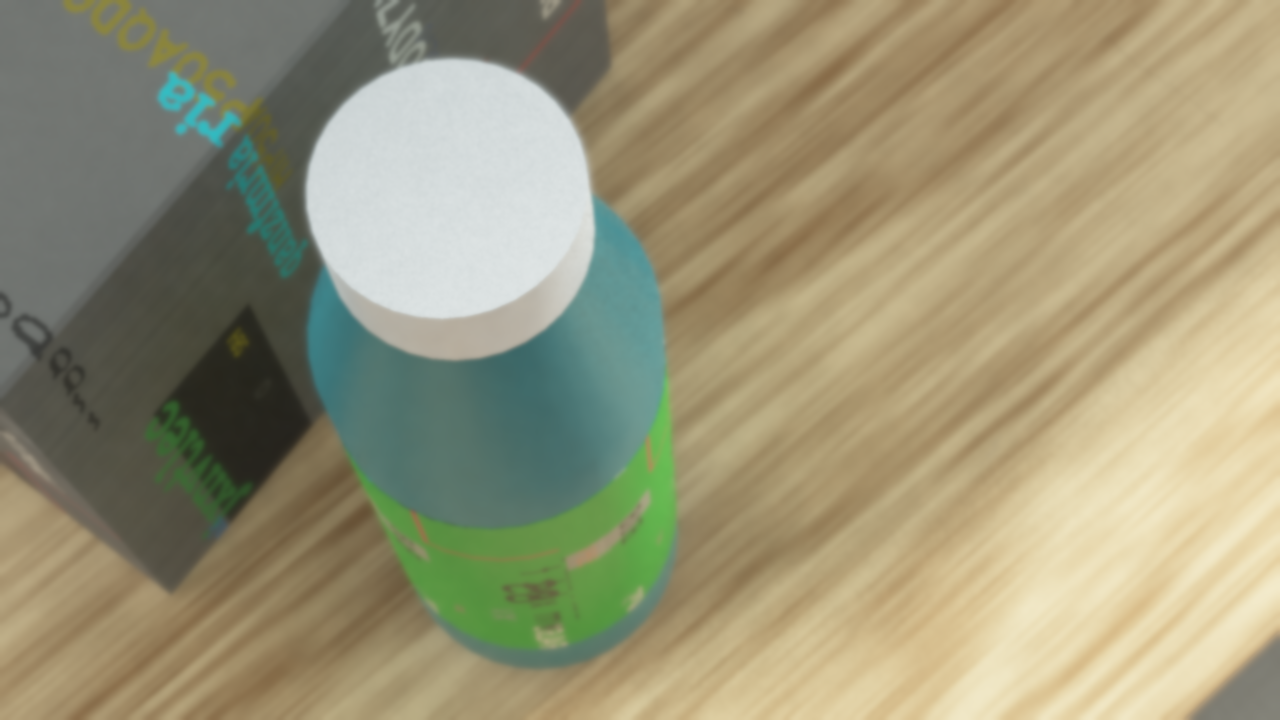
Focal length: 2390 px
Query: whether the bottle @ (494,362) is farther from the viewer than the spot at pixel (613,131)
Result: no
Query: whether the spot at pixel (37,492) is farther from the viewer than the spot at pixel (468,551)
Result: yes
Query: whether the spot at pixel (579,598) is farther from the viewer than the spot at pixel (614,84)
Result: no
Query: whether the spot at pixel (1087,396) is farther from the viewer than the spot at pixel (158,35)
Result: yes
